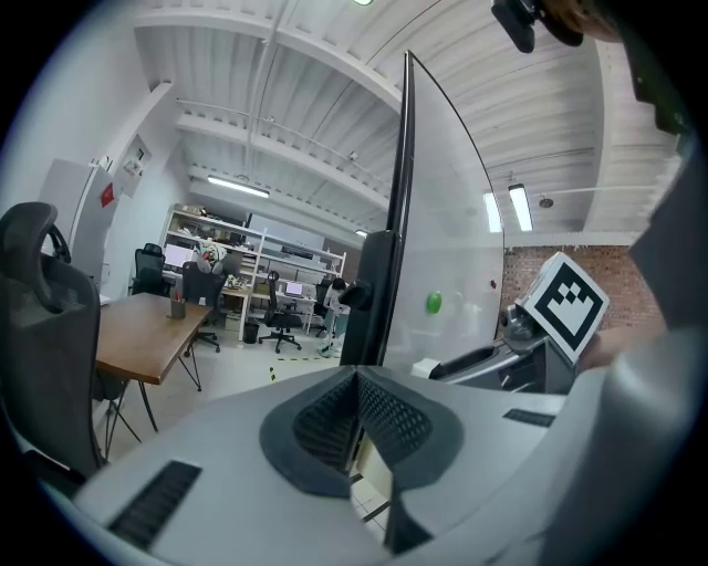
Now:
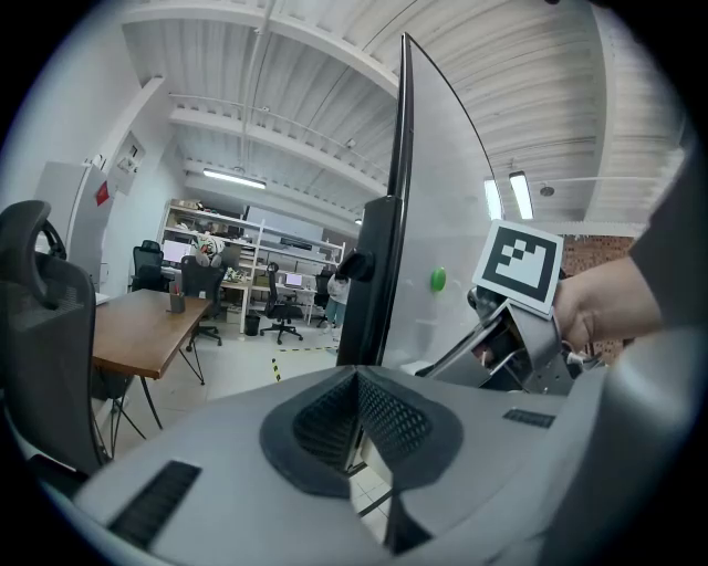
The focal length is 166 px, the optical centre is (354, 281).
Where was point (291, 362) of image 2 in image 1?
[289, 371]
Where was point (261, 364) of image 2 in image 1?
[259, 372]
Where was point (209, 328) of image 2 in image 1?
[208, 335]
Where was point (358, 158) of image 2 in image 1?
[361, 170]
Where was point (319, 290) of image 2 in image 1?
[318, 299]
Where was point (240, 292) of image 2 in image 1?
[240, 299]
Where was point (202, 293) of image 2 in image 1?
[203, 300]
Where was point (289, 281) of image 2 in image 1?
[289, 290]
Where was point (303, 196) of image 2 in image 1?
[305, 205]
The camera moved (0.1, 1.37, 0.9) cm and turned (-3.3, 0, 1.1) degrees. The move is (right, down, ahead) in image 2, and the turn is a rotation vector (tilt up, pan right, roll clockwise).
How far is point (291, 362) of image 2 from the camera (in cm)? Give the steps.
Match in image 1: (289, 371)
Lens distortion: too large to triangulate
Depth by eye ≈ 207.4 cm
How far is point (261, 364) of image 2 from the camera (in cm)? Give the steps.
Match in image 1: (259, 372)
Lens distortion: too large to triangulate
Depth by eye ≈ 181.7 cm
